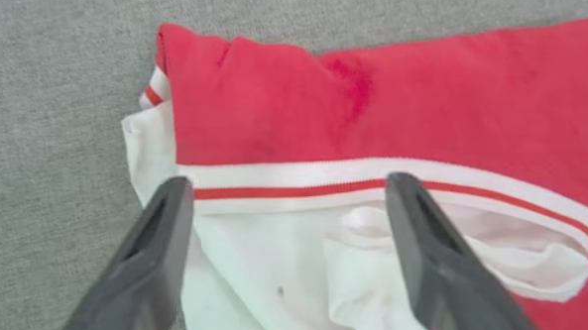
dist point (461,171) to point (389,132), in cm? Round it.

Approximately 3cm

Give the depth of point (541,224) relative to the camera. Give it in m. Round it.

Approximately 0.18m

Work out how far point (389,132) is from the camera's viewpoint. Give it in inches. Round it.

Approximately 7in

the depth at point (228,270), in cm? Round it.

Approximately 16cm

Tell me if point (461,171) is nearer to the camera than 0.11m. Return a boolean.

False

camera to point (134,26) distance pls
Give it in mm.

Approximately 193mm

